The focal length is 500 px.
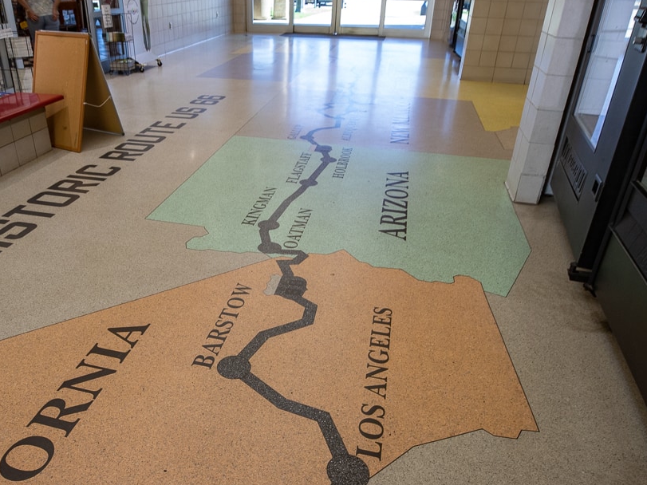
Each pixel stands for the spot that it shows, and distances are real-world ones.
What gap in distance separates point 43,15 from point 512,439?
7815 millimetres

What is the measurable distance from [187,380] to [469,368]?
1.14 meters

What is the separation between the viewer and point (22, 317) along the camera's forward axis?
2179 millimetres

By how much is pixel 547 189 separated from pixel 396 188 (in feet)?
3.35

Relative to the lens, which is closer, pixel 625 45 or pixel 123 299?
pixel 123 299

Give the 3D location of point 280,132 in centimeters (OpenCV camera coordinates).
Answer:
(-45, -109, 487)

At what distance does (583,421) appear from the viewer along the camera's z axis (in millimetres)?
1957

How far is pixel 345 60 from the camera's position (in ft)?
27.8

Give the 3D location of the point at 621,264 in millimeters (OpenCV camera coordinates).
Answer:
(1267, 93, 2339)

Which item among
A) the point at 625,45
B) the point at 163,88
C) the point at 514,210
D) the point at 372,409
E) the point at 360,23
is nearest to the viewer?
the point at 372,409

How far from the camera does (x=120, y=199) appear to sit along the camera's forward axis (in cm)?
336

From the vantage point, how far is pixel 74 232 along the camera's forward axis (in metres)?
2.90

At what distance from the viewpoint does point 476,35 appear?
24.2 feet

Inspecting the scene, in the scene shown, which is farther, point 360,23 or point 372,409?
point 360,23

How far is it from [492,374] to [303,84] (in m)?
5.45

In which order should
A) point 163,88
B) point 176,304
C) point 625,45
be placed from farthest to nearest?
point 163,88, point 625,45, point 176,304

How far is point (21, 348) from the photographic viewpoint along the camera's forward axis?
200cm

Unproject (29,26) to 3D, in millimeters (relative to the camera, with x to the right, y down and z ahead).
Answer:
(-4407, -3227, 6935)

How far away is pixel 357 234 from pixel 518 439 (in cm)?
154

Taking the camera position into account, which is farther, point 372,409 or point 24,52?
point 24,52

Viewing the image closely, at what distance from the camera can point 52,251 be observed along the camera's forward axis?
8.83 ft

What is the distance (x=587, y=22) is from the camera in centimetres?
315

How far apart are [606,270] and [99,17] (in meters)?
7.22
